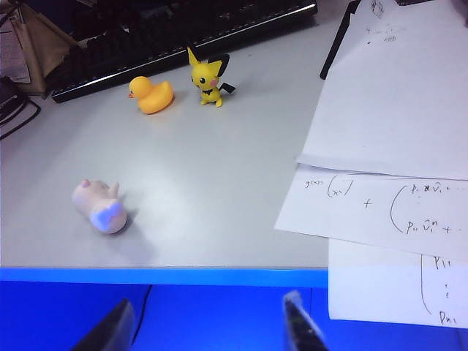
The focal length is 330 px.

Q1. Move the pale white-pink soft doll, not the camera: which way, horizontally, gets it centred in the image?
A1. right

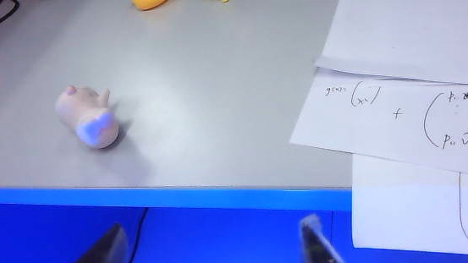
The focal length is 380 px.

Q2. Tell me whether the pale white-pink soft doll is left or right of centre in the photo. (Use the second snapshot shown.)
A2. left

